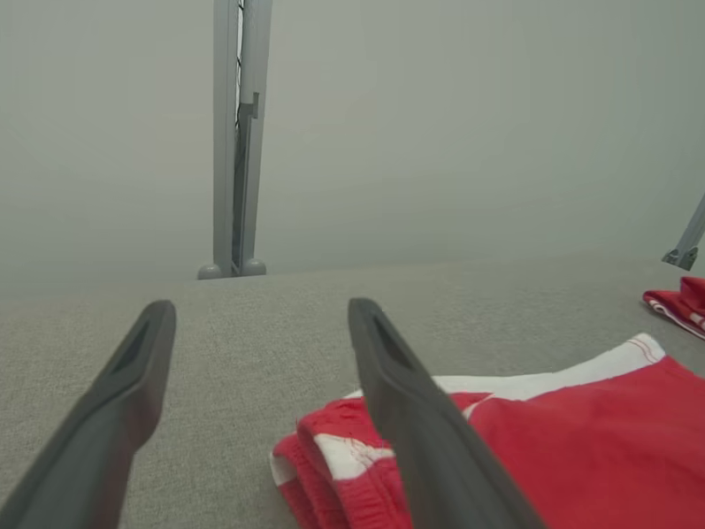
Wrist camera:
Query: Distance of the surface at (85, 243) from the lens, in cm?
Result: Maybe 58.2cm.
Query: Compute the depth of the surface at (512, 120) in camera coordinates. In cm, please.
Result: The surface at (512, 120) sits about 79.2cm away.
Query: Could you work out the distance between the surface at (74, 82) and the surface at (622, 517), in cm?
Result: The distance is about 64.6cm.
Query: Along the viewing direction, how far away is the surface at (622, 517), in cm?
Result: Close to 21.7cm.
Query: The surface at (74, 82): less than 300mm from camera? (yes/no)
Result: no
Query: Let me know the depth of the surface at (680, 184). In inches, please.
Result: 40.3in or so.
